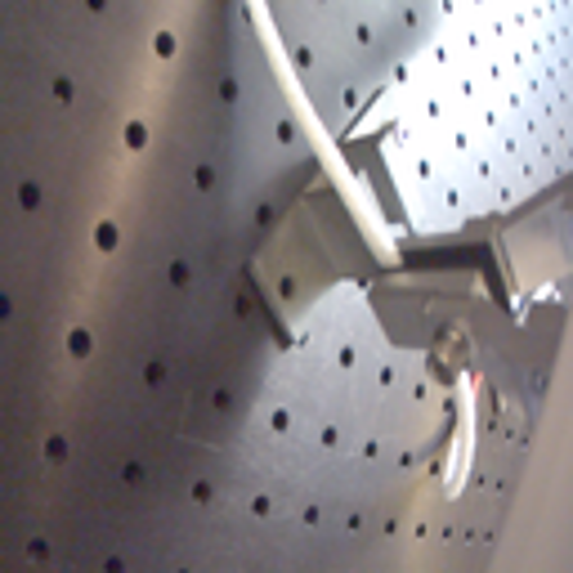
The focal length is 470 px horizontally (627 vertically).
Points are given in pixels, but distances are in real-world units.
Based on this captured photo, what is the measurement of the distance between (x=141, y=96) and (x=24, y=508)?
0.101 meters

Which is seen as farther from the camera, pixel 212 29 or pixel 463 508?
pixel 463 508

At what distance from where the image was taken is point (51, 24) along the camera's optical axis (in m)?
0.119

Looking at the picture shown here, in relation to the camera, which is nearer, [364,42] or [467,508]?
[364,42]

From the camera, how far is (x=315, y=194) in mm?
164

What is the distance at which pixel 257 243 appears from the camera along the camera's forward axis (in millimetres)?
163

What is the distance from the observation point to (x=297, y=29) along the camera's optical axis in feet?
0.560

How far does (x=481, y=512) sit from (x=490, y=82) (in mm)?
195

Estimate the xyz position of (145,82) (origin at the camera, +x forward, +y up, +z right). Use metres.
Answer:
(0.137, 0.049, -0.046)

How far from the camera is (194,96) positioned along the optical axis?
14.7 cm

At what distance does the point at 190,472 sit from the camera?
0.150m

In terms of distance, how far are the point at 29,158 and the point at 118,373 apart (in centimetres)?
5.5

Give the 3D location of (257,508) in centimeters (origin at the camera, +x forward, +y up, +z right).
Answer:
(17.1, -6.2, -1.3)

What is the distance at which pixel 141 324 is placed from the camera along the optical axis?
0.140 meters

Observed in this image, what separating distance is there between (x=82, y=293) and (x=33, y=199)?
0.109 feet

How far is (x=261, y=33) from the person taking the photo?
0.146 metres

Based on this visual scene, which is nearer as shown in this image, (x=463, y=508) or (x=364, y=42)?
(x=364, y=42)
